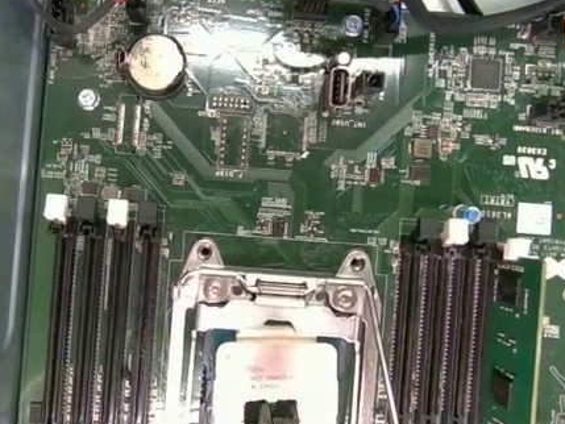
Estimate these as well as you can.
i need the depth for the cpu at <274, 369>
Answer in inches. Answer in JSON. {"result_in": 7}
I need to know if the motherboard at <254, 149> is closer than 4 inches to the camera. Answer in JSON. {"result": false}
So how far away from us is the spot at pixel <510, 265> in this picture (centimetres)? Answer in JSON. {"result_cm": 18}
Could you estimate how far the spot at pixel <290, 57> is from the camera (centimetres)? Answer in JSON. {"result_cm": 19}
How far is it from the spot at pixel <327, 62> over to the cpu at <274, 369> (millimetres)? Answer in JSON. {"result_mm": 112}
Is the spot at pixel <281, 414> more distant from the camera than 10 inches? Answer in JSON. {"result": false}
